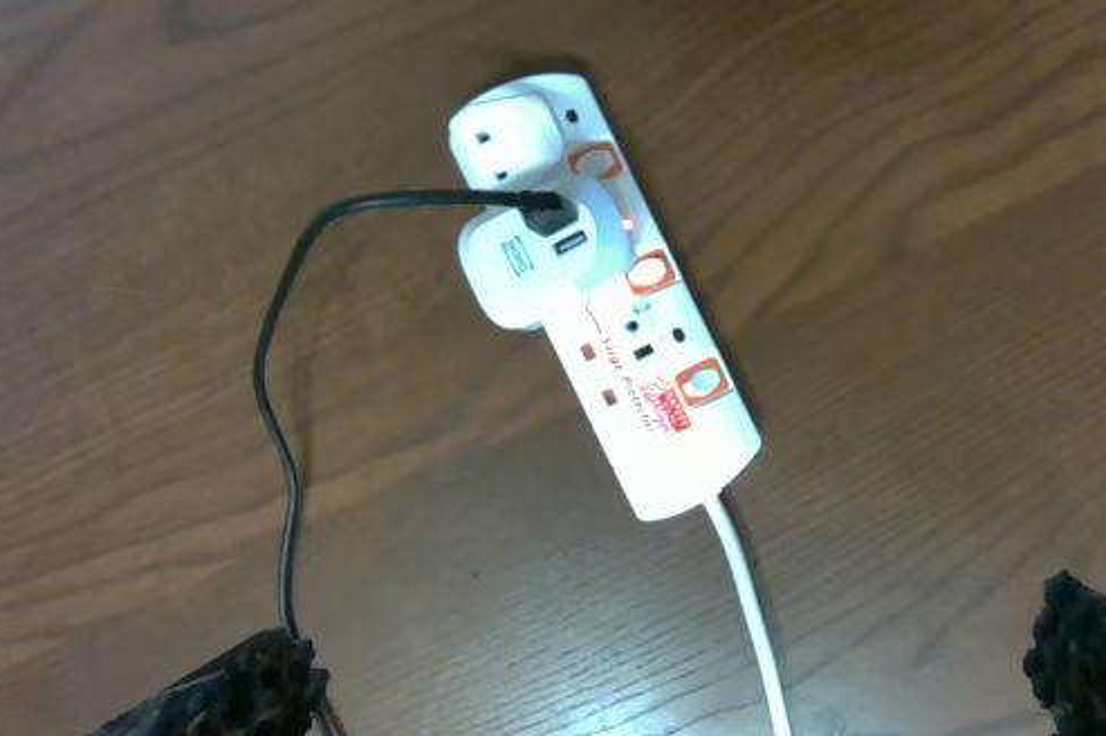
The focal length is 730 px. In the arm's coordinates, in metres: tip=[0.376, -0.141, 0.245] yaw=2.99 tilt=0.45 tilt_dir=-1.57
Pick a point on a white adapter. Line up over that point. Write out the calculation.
White adapter: pixel (519, 265)
Going straight down, the gripper lands at: (680, 488)
Gap right in the picture ≈ -0.065 m
Gap up in the picture ≈ 0.091 m
Picture right, in the arm's axes = (cos(yaw), sin(yaw)) = (cos(2.99), sin(2.99)) = (-0.989, 0.151)
Picture up, in the arm's axes = (-sin(yaw), cos(yaw)) = (-0.151, -0.989)
Move = gap right · picture right + gap up · picture up = -0.065 · (-0.989, 0.151) + 0.091 · (-0.151, -0.989) = (0.051, -0.100) m
Target = tip + move = (0.376, -0.141) + (0.051, -0.100) = (0.427, -0.241) m
Distance to move = √(0.051² + (-0.100)²) = 0.112 m
Already lined up (within 0.02 m)? 0.112 ≥ 0.02, so no
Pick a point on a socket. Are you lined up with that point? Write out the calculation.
Socket: pixel (649, 384)
Going straight down, the gripper lands at: (680, 488)
Gap right in the picture ≈ -0.014 m
Gap up in the picture ≈ 0.045 m
Picture right, in the arm's axes = (cos(yaw), sin(yaw)) = (cos(2.99), sin(2.99)) = (-0.989, 0.151)
Picture up, in the arm's axes = (-sin(yaw), cos(yaw)) = (-0.151, -0.989)
Move = gap right · picture right + gap up · picture up = -0.014 · (-0.989, 0.151) + 0.045 · (-0.151, -0.989) = (0.007, -0.047) m
Target = tip + move = (0.376, -0.141) + (0.007, -0.047) = (0.383, -0.188) m
Distance to move = √(0.007² + (-0.047)²) = 0.048 m
Lined up (within 0.02 m)? 0.048 ≥ 0.02, so no
